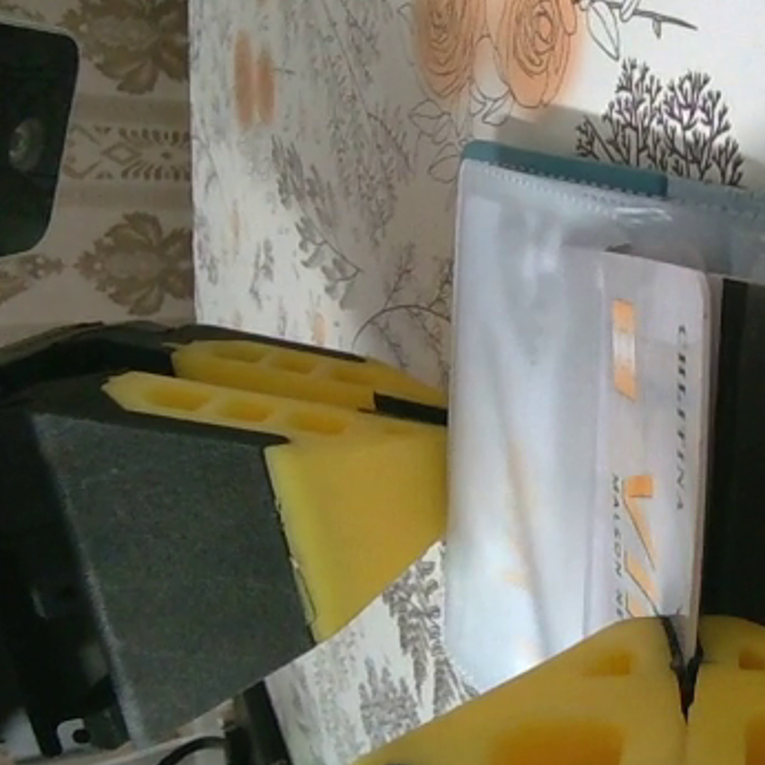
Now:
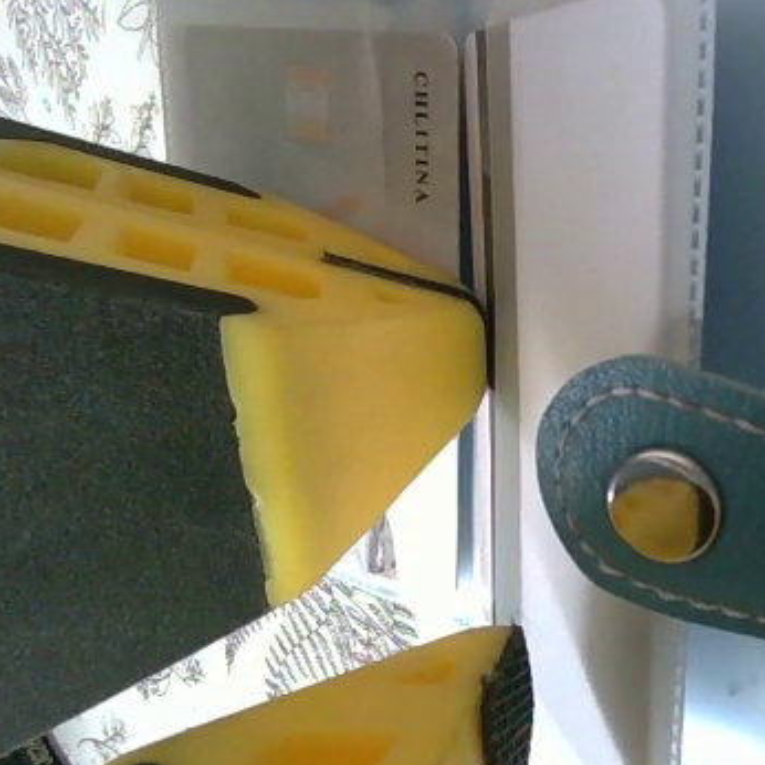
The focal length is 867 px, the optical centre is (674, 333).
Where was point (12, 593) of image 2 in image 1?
moved
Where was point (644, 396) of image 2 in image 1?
moved
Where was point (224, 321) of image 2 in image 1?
moved
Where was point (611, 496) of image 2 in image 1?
moved
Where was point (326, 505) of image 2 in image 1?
moved
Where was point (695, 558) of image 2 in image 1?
moved
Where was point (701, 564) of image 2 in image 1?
moved
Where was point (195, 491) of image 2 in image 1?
moved
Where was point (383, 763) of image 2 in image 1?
on the gripper
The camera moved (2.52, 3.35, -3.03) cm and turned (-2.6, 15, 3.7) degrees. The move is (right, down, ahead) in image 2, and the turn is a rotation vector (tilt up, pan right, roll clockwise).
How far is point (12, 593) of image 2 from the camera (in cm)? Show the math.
Match in image 1: it moved, so can't triangulate
Depth by eye ≈ 8.0 cm
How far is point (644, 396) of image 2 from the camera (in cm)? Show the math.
Match in image 1: it moved, so can't triangulate
Depth by eye ≈ 7.3 cm
